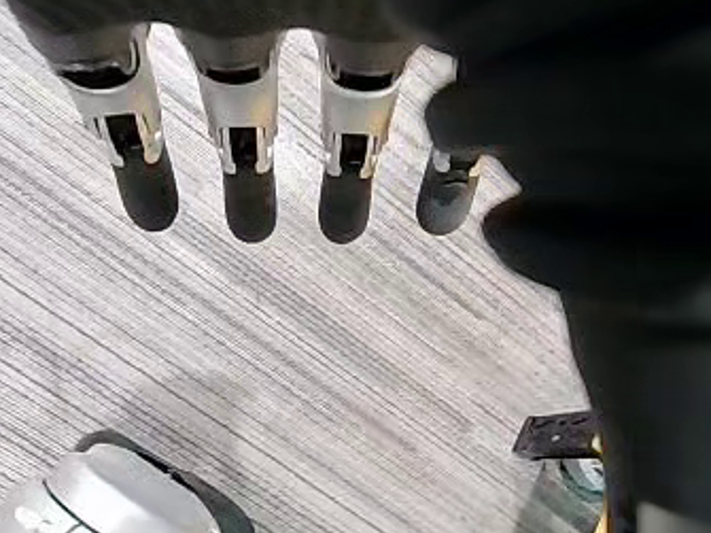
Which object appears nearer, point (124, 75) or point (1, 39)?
point (124, 75)

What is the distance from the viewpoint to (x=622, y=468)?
6.5 centimetres

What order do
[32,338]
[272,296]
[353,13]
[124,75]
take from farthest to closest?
[272,296], [32,338], [124,75], [353,13]

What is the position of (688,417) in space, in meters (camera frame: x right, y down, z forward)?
(0.029, 0.013, 0.056)

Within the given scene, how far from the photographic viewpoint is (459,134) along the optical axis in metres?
0.067

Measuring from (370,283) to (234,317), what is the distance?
0.161m

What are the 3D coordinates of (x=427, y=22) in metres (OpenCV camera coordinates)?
(0.007, -0.023, 0.064)

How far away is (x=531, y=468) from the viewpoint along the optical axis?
28.79 inches

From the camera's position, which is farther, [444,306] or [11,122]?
[444,306]

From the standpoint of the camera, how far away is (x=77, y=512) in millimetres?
246

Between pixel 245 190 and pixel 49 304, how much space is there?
1.526ft

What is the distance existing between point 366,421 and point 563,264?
0.627 m

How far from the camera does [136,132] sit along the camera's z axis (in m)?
0.151

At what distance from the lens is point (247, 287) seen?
65.4 cm

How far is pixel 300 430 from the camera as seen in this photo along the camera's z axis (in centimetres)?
63.2

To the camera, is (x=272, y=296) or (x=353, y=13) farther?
(x=272, y=296)

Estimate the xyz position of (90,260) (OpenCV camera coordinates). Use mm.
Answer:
(-252, -5, 598)

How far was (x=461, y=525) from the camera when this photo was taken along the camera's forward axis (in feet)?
2.215

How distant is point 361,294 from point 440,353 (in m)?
0.114

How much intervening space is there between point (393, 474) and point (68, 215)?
416 mm

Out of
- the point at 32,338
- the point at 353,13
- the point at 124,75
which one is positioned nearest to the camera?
the point at 353,13

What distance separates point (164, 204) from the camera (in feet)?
0.587

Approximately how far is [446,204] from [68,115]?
0.567 m
